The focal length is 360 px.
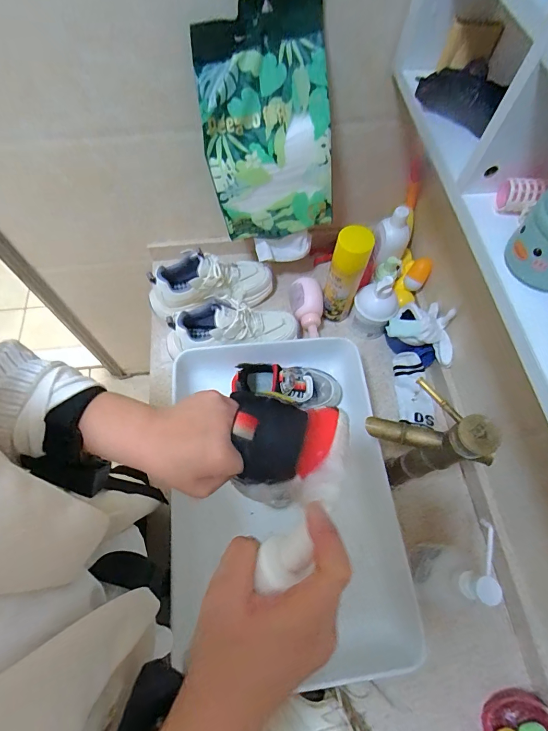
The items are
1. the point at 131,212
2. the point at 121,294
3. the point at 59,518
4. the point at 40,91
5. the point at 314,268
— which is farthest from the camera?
the point at 121,294

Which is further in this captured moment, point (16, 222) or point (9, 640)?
point (16, 222)

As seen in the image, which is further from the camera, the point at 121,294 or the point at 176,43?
the point at 121,294

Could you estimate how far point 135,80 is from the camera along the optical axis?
0.53 m

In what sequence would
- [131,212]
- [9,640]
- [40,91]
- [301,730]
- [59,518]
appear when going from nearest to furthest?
[9,640]
[59,518]
[301,730]
[40,91]
[131,212]

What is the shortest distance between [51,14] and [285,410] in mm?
587

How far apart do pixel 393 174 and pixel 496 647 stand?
0.83 metres

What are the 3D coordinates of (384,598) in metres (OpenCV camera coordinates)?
(0.160, 0.337, 0.517)

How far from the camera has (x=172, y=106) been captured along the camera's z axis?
0.57m

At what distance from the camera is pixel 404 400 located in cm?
70.4

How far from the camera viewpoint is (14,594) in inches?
7.80

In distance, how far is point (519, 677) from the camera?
0.52 metres

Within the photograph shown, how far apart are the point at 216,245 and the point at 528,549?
0.82m

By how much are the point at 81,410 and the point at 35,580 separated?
0.400ft

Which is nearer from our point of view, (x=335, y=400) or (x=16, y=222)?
(x=335, y=400)

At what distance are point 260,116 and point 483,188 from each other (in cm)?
33.5

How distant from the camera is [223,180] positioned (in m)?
0.59

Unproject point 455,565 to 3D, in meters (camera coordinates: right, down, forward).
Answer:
(0.249, 0.273, 0.490)

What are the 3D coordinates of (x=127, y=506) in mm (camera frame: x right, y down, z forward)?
(-188, 181, 461)

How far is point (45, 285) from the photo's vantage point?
921 millimetres

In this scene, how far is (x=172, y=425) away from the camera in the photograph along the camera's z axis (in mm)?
292

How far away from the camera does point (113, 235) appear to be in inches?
31.09

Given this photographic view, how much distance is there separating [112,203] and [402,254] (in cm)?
58.8
